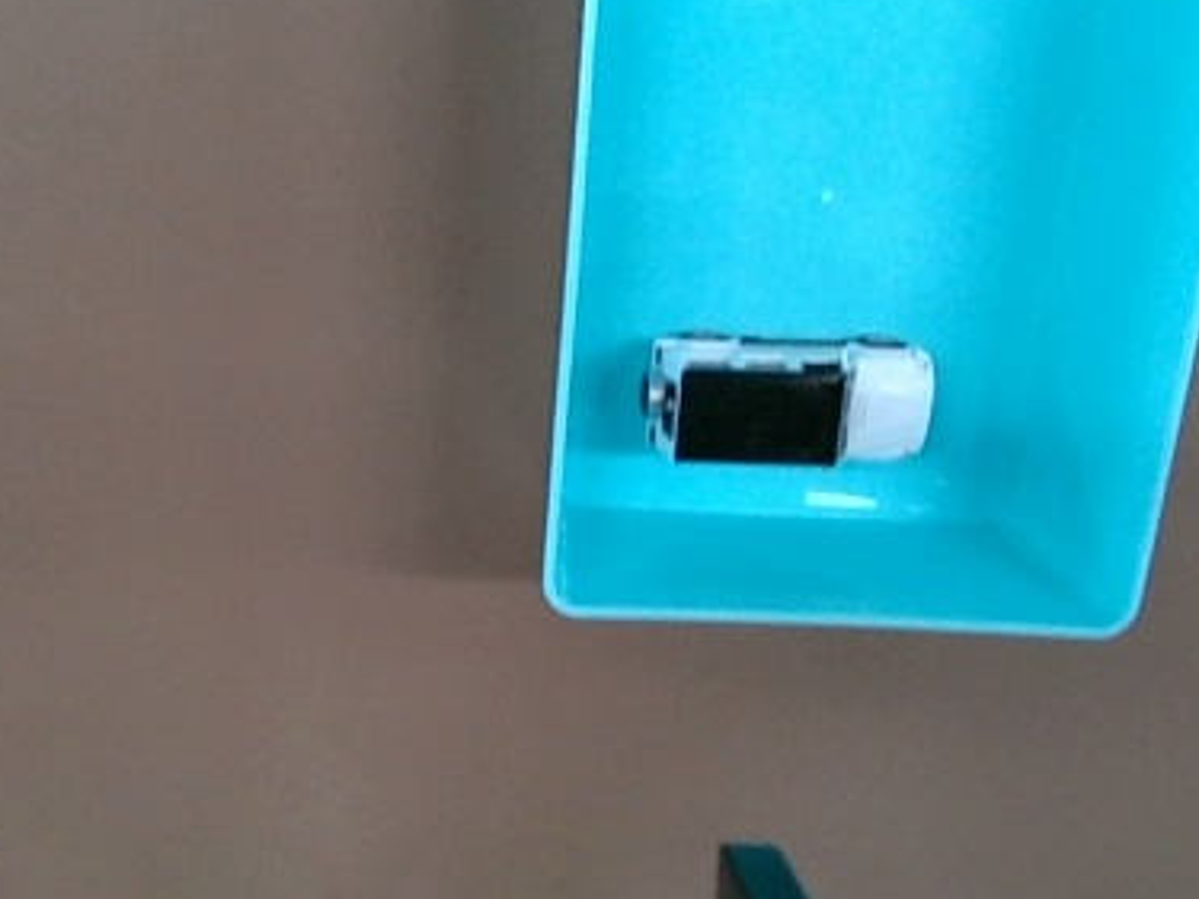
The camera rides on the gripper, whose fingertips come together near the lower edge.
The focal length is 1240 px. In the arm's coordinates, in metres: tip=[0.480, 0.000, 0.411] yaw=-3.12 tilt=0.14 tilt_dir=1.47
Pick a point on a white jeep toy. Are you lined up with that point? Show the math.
White jeep toy: pixel (791, 407)
Going straight down, the gripper lands at: (427, 323)
Gap right in the picture ≈ 0.152 m
Gap up in the picture ≈ -0.027 m
Picture right, in the arm's axes = (cos(yaw), sin(yaw)) = (cos(-3.12), sin(-3.12)) = (-1.000, -0.022)
Picture up, in the arm's axes = (-sin(yaw), cos(yaw)) = (0.022, -1.000)
Move = gap right × picture right + gap up × picture up = 0.152 × (-1.000, -0.022) + (-0.027) × (0.022, -1.000) = (-0.153, 0.024) m
Goal = tip + move = (0.480, 0.000) + (-0.153, 0.024) = (0.327, 0.024) m
Distance to move = √((-0.153)² + 0.024²) = 0.155 m
Lined up (within 0.02 m)? 0.155 ≥ 0.02, so no
